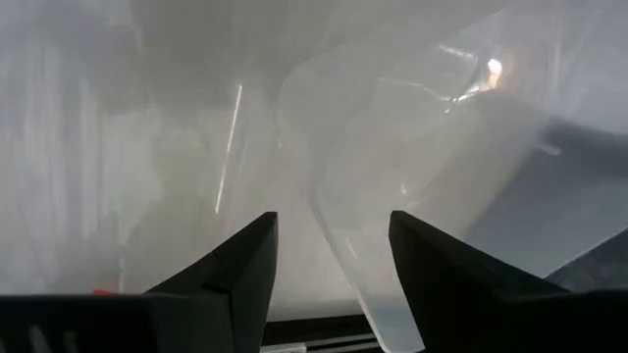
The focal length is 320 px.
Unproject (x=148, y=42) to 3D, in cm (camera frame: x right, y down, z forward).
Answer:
(-6.9, -5.7, 13.4)

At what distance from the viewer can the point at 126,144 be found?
0.492 ft

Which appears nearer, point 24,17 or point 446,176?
point 24,17

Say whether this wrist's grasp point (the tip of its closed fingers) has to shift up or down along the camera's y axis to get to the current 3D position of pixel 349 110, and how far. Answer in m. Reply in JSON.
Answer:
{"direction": "up", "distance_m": 0.057}

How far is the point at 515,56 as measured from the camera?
0.204 m

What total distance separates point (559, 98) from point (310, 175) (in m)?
0.201

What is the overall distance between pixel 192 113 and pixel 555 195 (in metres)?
0.315

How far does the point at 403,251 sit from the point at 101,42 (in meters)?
0.141

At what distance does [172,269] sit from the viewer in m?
0.192

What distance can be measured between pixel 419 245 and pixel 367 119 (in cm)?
11.6

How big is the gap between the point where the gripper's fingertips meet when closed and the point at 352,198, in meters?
0.107

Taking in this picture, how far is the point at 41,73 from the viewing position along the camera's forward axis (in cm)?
12.6

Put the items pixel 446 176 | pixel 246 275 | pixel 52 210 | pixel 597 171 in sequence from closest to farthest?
pixel 246 275 < pixel 52 210 < pixel 446 176 < pixel 597 171

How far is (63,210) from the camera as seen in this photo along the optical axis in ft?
0.506

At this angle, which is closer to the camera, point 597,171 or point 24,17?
point 24,17

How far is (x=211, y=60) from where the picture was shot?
5.72 inches

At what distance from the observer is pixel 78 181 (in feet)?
0.494

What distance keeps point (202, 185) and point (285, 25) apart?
3.65 inches

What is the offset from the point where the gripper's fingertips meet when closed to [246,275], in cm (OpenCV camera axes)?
(-2.4, 0.2, -4.2)

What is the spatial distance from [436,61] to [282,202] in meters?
0.124

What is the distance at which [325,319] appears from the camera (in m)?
0.268

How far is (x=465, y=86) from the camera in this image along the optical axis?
202 mm

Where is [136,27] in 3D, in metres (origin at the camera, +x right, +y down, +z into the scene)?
(-0.072, -0.061, 0.130)

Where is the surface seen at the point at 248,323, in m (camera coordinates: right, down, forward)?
(-0.014, 0.033, 0.071)

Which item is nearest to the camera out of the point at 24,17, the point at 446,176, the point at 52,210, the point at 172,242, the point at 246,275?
the point at 246,275

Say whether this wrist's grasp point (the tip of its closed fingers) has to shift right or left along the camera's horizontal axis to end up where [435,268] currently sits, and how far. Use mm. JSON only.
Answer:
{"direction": "right", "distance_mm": 19}

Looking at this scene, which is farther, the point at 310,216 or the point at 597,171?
the point at 597,171
